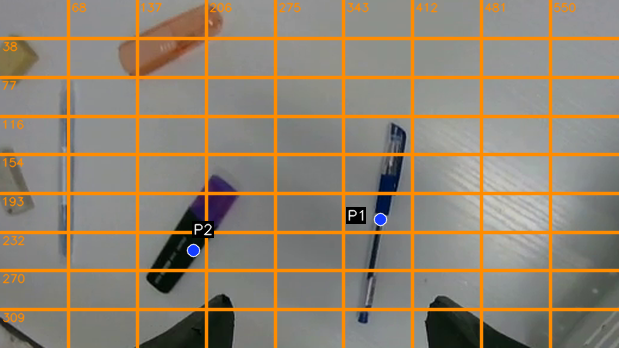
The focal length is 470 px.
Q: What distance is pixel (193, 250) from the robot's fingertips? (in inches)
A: 9.7 in
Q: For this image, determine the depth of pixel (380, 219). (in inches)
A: 13.7 in
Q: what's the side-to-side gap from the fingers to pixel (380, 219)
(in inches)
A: 1.4 in right
